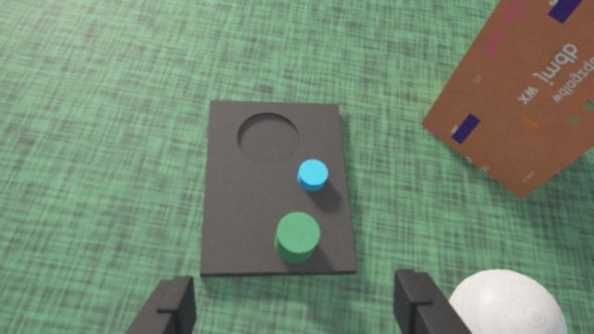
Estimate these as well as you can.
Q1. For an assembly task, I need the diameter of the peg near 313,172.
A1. 21 millimeters

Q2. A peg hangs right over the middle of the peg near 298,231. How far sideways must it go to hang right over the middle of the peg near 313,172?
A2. 53 millimeters

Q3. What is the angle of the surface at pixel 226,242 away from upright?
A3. 90°

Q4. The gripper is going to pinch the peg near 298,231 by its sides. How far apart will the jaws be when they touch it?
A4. 28 millimeters

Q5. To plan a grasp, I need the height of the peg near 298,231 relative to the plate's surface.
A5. 23 millimeters

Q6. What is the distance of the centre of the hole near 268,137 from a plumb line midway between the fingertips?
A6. 152 millimeters

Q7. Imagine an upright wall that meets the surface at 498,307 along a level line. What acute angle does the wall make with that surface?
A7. 55°

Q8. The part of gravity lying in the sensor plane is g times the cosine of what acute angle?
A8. 61°

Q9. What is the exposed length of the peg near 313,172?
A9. 10 millimeters

